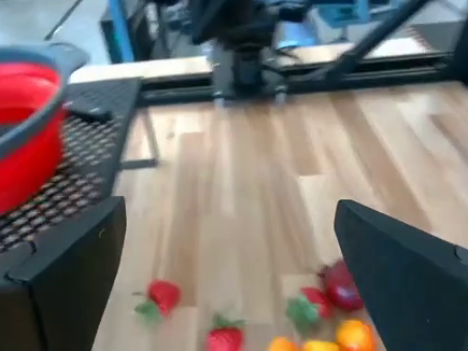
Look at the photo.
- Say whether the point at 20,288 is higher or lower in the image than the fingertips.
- The point at 20,288 is lower in the image.
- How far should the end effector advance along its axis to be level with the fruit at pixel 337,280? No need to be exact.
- 17 centimetres in the pointing direction.
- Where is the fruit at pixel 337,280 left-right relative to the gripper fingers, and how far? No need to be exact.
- It comes to 12 centimetres right.
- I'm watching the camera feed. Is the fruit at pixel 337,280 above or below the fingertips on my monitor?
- In the frame, the fruit at pixel 337,280 is below the fingertips.
